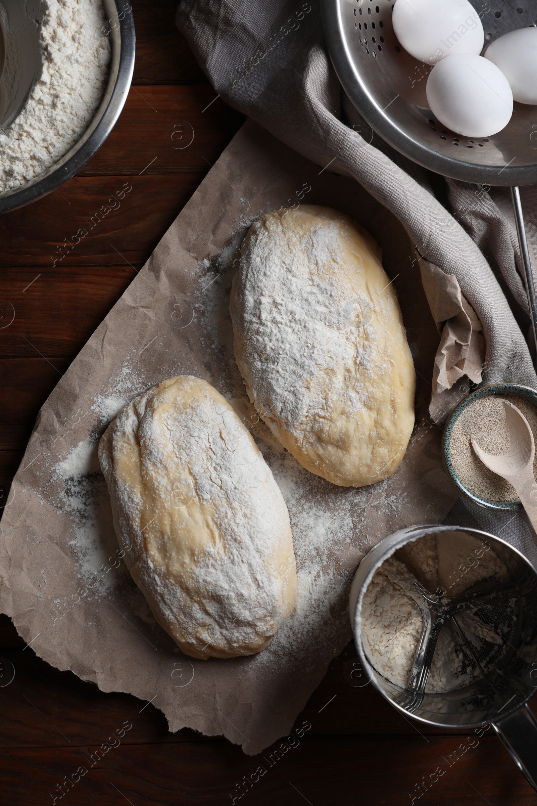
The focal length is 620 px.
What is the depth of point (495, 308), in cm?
42.1
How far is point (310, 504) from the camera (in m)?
0.46
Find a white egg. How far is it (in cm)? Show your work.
Position in the image: (469, 95)
Edge pixels: (433, 67), (506, 124)
Apparent span = √((506 - 433)² + (124 - 67)²) = 93 px
Real span ≈ 5.7 cm
Depth = focal length · real span / apparent span = 620 · 5.7 / 93 = 38.0 cm
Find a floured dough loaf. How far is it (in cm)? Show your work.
Position in the image: (200, 518)
Edge pixels: (154, 388), (246, 654)
Apparent span = √((246 - 154)² + (654 - 388)²) = 281 px
Real span ≈ 19.2 cm
Depth = focal length · real span / apparent span = 620 · 19.2 / 281 = 42.4 cm
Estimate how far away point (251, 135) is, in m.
0.45
